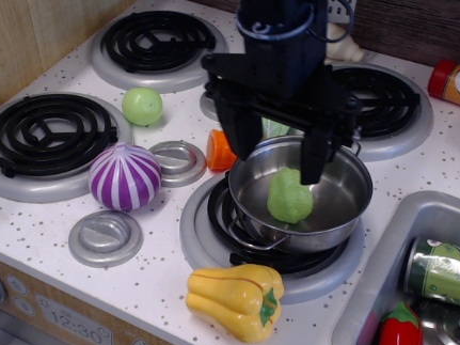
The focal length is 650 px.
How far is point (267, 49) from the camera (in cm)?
34.2
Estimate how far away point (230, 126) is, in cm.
40.5
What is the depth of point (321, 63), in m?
0.380
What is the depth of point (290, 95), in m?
0.362
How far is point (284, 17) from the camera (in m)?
0.320
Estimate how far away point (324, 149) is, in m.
0.372
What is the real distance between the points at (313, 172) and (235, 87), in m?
0.070
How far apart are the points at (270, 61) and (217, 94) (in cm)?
5.6
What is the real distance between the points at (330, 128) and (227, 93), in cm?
6.8
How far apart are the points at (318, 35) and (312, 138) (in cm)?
5.7
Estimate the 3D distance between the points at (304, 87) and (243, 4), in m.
0.064
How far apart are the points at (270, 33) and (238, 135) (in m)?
0.097
